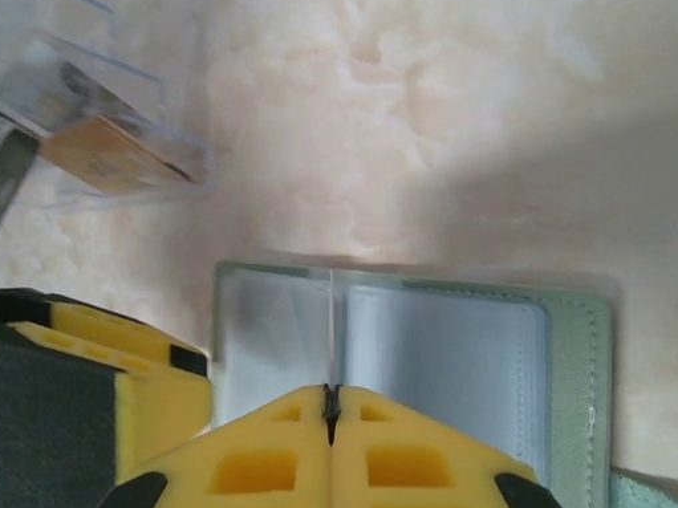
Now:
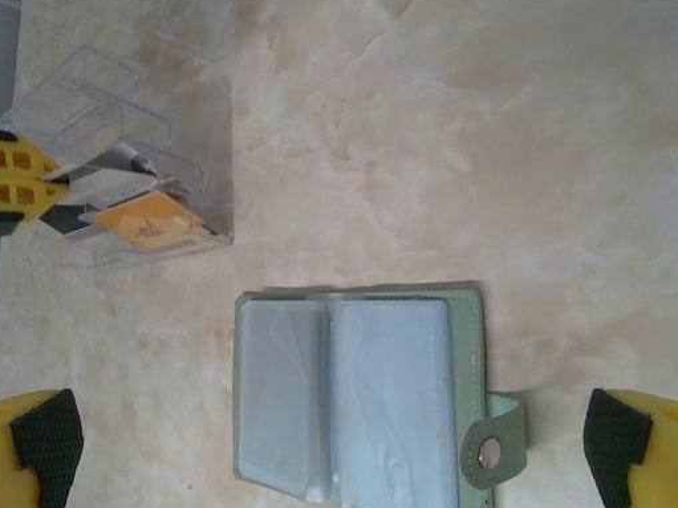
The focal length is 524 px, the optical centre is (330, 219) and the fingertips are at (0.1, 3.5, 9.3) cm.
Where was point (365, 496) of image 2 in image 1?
out of view
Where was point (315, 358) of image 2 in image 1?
[325, 366]
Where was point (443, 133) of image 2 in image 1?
[550, 8]
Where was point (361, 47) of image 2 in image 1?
out of view
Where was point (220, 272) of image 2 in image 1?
[197, 225]
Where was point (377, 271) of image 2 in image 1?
[421, 241]
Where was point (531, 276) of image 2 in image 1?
out of view
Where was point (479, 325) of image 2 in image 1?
[606, 354]
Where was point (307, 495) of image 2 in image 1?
out of view
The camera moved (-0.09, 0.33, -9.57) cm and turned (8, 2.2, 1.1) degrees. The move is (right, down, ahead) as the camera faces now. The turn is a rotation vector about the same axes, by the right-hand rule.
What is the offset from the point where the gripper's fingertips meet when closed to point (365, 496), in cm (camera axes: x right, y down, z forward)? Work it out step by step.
Same point in image 1: out of view, so can't triangulate
Depth by eye ≈ 23.5 cm
Right of the camera ≈ 1.6 cm
Down from the camera ≈ 12.6 cm
Offset = (right, down, depth) − fingertips = (1.6, 12.6, 23.5) − (0.1, 3.5, 9.3) = (1.5, 9.1, 14.2) cm
Between the fingers? no
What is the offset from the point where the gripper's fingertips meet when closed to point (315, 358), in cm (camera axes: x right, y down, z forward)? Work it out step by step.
Same point in image 1: (325, 366)
Lens distortion: small
Corrected for the turn = (325, 366) rotated by (-8, -2.2, -1.1) degrees = (308, 449)
Disparity in y = 449 − 358 = 91 px
Pixels from centre = 449 − 219 = 230 px
Depth = (focal length × move down − pixels from centre × move ahead) ÷ disparity = (524 × 0.33 − 230 × (-9.57)) ÷ 91 = (172.92 − (-2201.1)) ÷ 91 = 2374.02 ÷ 91 = 26.1 cm
Right of the camera = (x − centre x) × depth ÷ focal length = (315 − 330) × 26.1 ÷ 524 = -0.7 cm
Down from the camera = (y − centre y) × depth ÷ focal length = (358 − 219) × 26.1 ÷ 524 = 6.9 cm
Offset = (right, down, depth) − fingertips = (-0.7, 6.9, 26.1) − (0.1, 3.5, 9.3) = (-0.8, 3.4, 16.8) cm
Between the fingers? no
